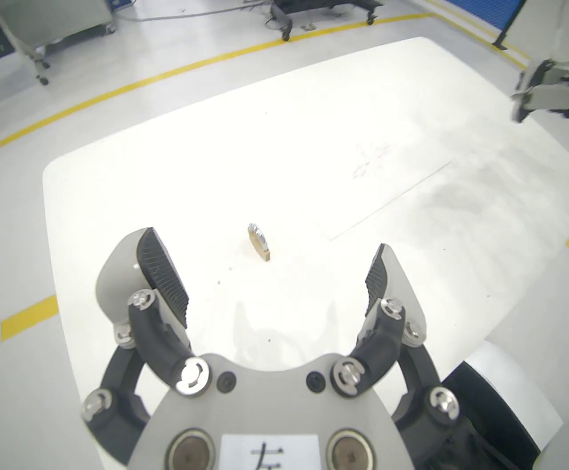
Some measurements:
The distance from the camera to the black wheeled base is 1717 mm.
